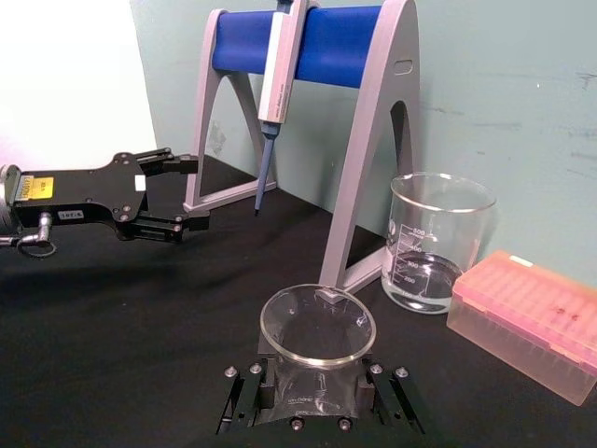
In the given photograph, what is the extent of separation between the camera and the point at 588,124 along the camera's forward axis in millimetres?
297

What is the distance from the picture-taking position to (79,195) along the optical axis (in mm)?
301

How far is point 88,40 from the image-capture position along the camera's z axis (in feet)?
2.841

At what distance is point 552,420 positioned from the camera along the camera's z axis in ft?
0.871

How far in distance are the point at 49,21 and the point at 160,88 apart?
26.0 cm

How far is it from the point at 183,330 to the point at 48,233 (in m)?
0.140

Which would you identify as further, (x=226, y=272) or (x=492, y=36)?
(x=226, y=272)

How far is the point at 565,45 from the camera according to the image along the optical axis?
29.2cm

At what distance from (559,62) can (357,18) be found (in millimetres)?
170

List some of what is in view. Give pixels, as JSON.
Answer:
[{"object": "glass", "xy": [317, 327]}]

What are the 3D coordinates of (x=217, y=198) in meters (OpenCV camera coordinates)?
(-0.124, -0.041, 0.582)

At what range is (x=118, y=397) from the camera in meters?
0.279

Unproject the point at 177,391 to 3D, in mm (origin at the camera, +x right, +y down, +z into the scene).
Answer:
(-92, 130, 284)

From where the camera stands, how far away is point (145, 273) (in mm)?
420

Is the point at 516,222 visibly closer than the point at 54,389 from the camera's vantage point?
No

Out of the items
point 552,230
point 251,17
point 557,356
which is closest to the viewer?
point 557,356

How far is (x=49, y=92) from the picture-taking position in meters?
0.858

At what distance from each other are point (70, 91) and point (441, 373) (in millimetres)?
990
